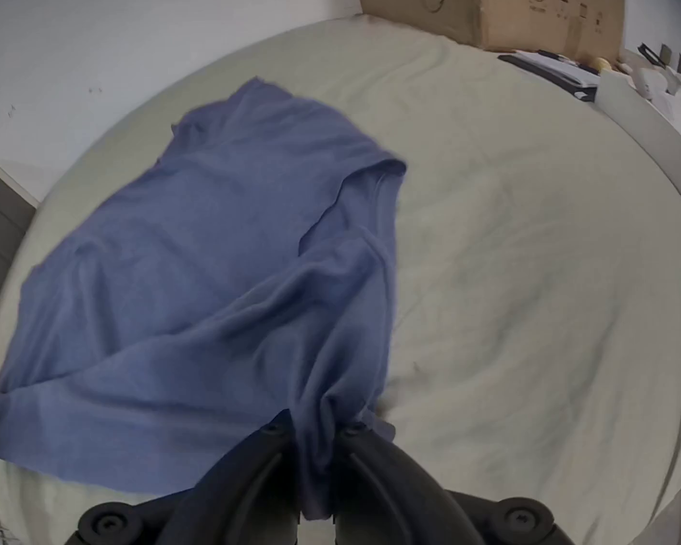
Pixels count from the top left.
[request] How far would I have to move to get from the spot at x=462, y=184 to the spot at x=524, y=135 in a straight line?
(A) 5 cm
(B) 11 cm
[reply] B
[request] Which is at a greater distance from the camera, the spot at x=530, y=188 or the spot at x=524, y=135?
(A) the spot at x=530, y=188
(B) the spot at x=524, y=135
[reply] B
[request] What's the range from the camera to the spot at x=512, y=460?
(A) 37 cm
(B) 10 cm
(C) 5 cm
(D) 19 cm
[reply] B
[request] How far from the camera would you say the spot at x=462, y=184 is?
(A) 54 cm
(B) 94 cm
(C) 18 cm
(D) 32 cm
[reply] C
